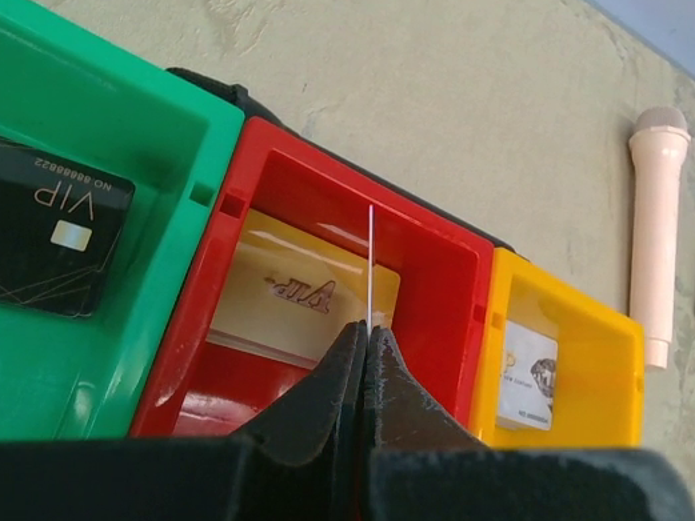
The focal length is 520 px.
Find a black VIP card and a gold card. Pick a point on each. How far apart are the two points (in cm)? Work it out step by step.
Black VIP card: pixel (43, 215), depth ≈ 17.8 cm
Gold card: pixel (295, 288), depth ≈ 22.7 cm
Difference in the image plane ≈ 8.3 cm
Depth difference = 22.7 − 17.8 = 4.9 cm
Straight-line distance = √(difference in the image plane² + depth difference²) = √(8.3² + 4.9²) = 9.6 cm
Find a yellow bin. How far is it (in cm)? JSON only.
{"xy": [596, 412], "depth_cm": 28.5}
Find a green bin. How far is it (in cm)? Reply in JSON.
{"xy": [46, 83], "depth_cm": 16.6}
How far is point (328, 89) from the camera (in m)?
0.298
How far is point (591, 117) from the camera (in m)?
0.454
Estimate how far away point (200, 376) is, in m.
0.220
